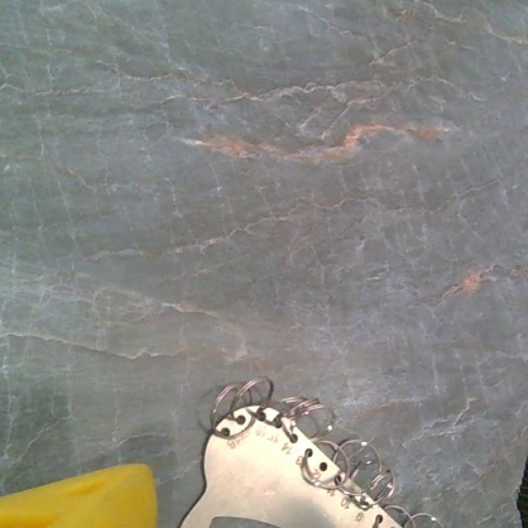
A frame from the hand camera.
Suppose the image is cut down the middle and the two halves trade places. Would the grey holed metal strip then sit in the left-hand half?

yes

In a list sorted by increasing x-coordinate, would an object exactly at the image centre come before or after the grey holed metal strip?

before

